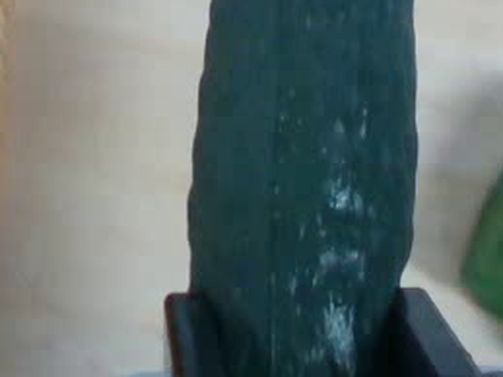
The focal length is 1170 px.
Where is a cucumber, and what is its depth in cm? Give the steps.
Pixel: (305, 137)
Opposite edges: (197, 139), (415, 149)
Size in pixels = sqrt((415 - 197)^2 + (149 - 139)^2) = 218 px
Physical size: about 3.4 cm
Distance = focal length * physical size / size in pixels = 1170 * 3.4 / 218 = 18.2 cm
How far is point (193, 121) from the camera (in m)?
0.387
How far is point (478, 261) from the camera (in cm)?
35.9
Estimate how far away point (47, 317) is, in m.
0.376
